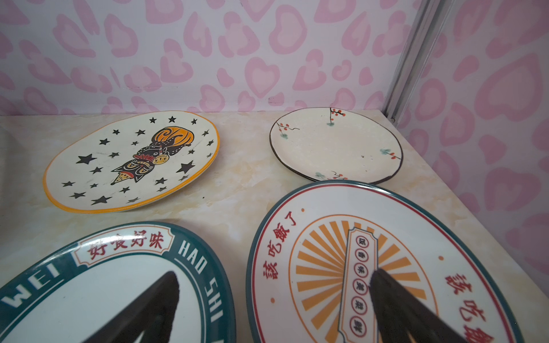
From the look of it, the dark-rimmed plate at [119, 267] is 17.8 cm from the camera.
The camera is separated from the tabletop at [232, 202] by 24.3 cm.
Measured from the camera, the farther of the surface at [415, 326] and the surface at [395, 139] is the surface at [395, 139].
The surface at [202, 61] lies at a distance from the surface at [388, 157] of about 37.7 cm.
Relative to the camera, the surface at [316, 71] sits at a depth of 40.0 cm.
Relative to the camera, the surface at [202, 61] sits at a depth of 38.5 cm.
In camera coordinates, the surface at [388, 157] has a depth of 28.0 cm.
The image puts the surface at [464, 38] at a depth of 29.8 cm.
